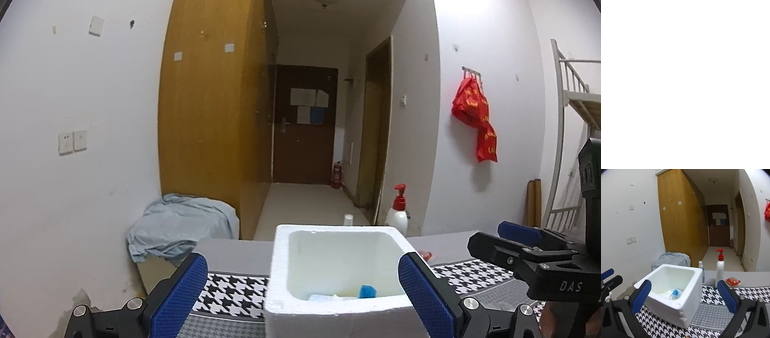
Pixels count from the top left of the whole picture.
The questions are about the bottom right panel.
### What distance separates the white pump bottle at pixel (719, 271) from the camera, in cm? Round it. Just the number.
34

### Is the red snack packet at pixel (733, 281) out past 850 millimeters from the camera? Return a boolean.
False

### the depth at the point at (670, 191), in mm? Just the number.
1216

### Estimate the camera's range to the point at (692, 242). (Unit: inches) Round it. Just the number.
64

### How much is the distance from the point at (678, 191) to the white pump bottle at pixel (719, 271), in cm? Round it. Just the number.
153

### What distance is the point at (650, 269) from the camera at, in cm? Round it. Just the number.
133

